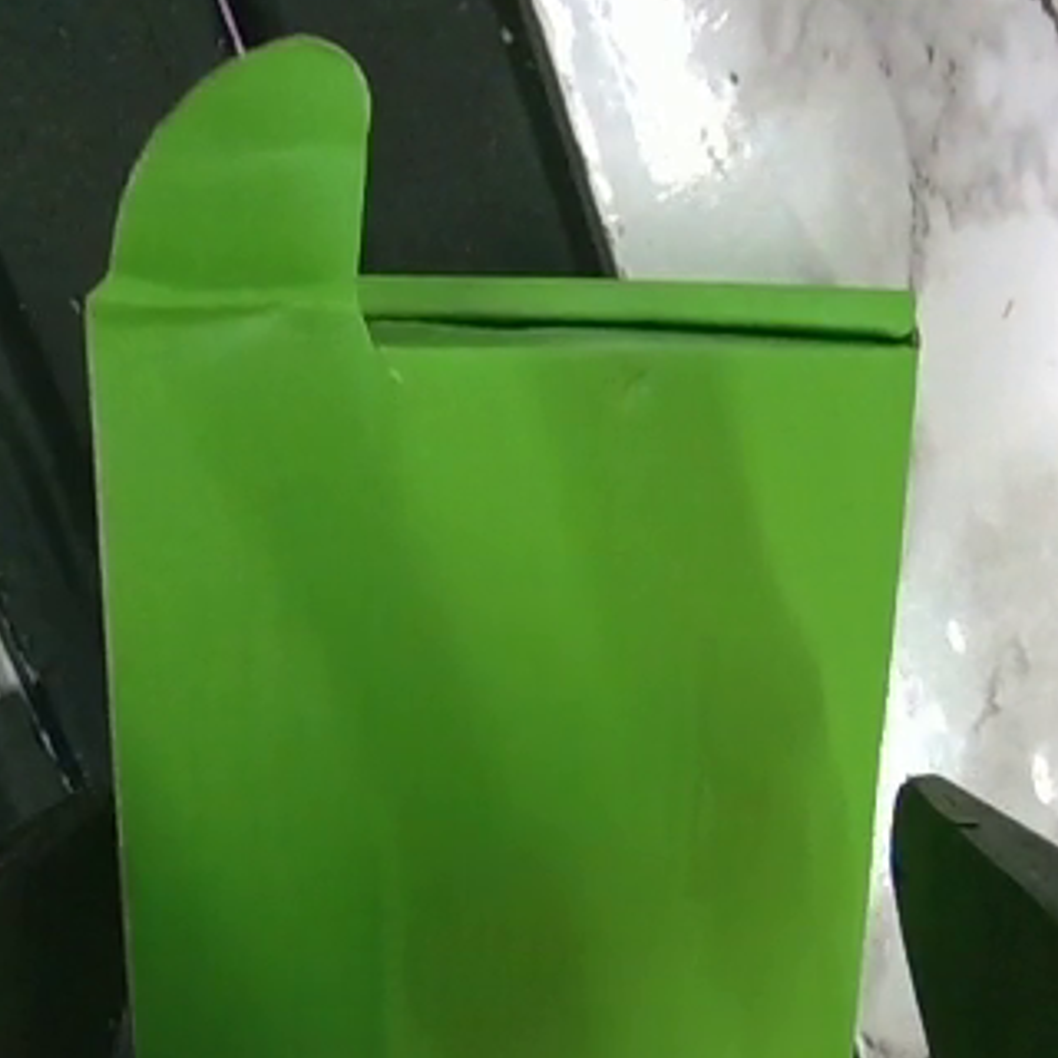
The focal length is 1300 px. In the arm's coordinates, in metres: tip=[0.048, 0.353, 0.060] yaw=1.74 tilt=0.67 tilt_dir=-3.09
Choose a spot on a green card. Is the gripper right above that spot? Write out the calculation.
Green card: at (504, 576)
Where the gripper would land: (514, 813)
Error right in the image ≈ -0.002 m
Error up in the image ≈ 0.031 m
Image right, in the arm's axes = (cos(yaw), sin(yaw)) = (cos(1.74), sin(1.74)) = (-0.168, 0.986)
Image up, in the arm's axes = (-sin(yaw), cos(yaw)) = (-0.986, -0.168)
Move = error right × image right + error up × image up = -0.002 × (-0.168, 0.986) + 0.031 × (-0.986, -0.168) = (-0.030, -0.007) m
Target = tip + move = (0.048, 0.353) + (-0.030, -0.007) = (0.018, 0.346) m
Distance to move = √((-0.030)² + (-0.007)²) = 0.031 m
Lined up (within 0.02 m)? 0.031 ≥ 0.02, so no
